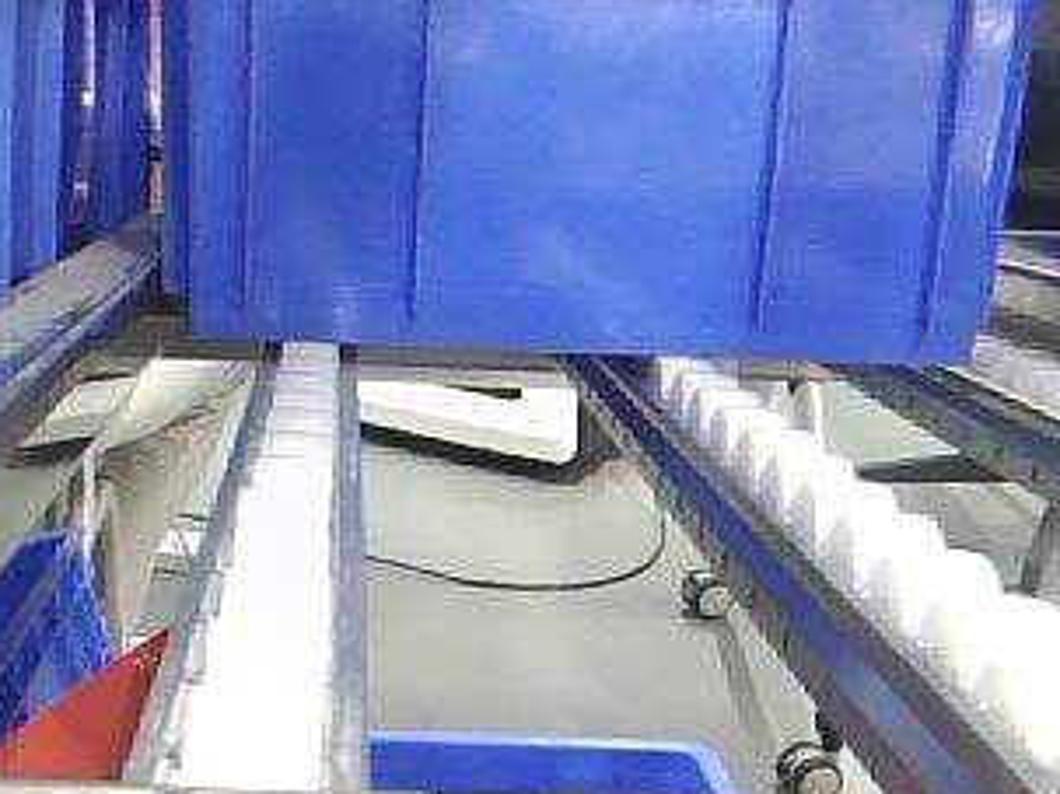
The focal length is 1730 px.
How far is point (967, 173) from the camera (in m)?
0.687
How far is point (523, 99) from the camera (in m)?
0.666
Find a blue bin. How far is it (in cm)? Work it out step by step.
Location: (564, 124)
Edges: (168, 106), (1014, 140)
Apparent span = sqrt((1014 - 168)^2 + (140 - 106)^2) = 847 px
True span: about 33.2 cm
Depth = focal length * true span / apparent span = 1730 * 33.2 / 847 = 67.8 cm
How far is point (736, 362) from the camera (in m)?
0.743
